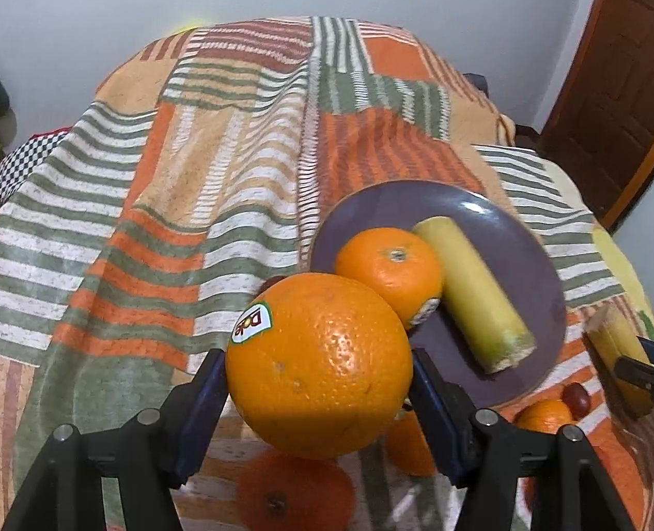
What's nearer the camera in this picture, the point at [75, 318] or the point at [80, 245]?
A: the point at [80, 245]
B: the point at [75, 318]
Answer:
B
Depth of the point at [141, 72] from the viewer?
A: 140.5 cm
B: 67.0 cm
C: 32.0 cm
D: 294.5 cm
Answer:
C
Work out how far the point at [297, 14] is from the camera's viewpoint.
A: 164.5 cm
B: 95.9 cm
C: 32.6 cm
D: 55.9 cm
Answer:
B
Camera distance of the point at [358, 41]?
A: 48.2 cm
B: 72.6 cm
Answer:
A
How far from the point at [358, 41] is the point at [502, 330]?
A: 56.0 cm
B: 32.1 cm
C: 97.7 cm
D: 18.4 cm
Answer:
A
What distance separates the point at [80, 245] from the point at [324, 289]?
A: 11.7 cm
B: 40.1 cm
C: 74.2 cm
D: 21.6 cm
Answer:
D
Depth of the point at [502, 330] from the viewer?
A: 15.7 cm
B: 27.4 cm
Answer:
A
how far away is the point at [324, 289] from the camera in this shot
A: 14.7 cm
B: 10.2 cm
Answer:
B
